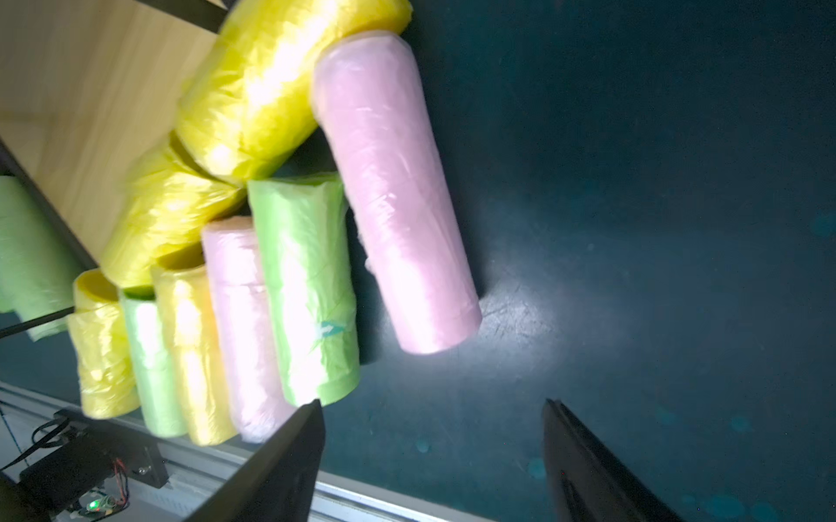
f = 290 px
> Suppose a camera move to centre the yellow roll seen at <178, 198> is too large. Which side of centre will the yellow roll seen at <178, 198> end up on, left or right?
Options: left | right
right
> To pan the camera from the yellow roll seen at <178, 198> toward the outer pink roll seen at <370, 105>, which way should it turn, left or right?
Options: right | left
right
